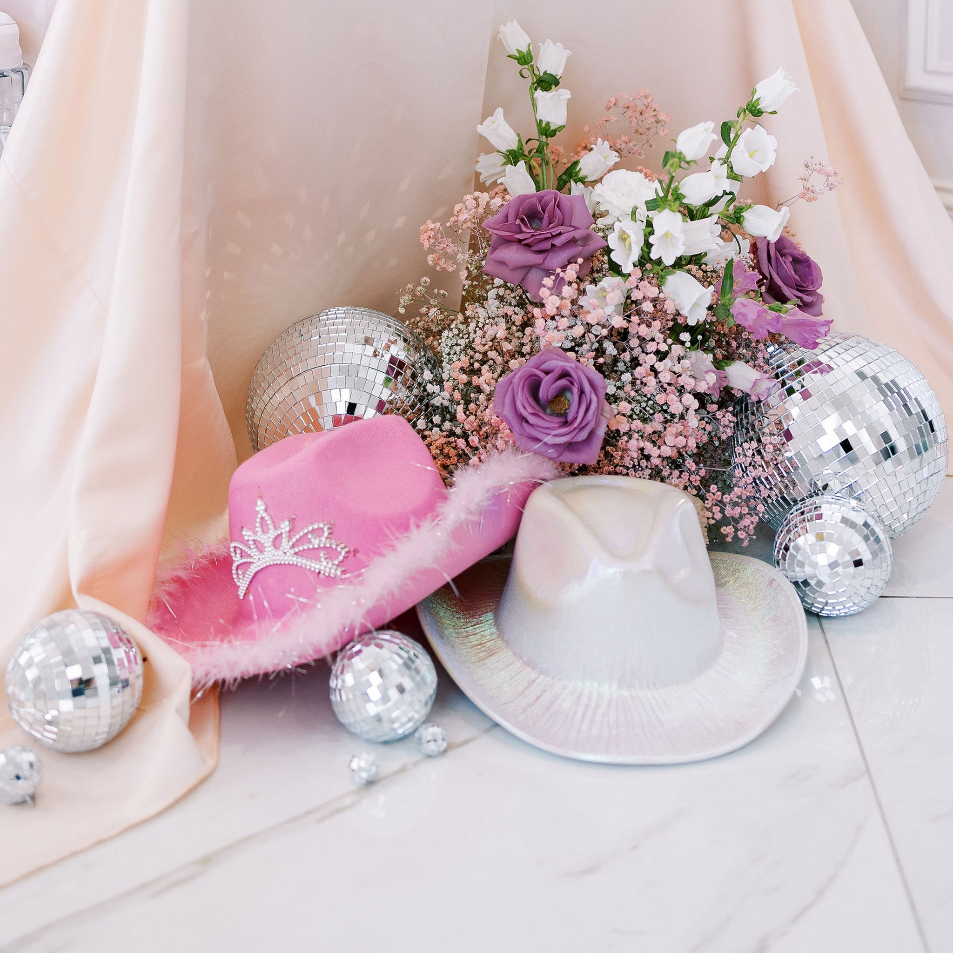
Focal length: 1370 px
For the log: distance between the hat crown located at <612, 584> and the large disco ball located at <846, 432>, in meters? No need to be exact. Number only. 0.32
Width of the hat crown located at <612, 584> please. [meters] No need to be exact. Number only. 0.20
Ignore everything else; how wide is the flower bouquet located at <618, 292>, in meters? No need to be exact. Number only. 0.40
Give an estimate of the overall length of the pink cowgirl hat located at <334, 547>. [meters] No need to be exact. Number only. 0.36
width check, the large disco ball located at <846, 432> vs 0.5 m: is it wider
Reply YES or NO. NO.
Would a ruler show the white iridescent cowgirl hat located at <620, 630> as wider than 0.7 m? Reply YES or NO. NO.
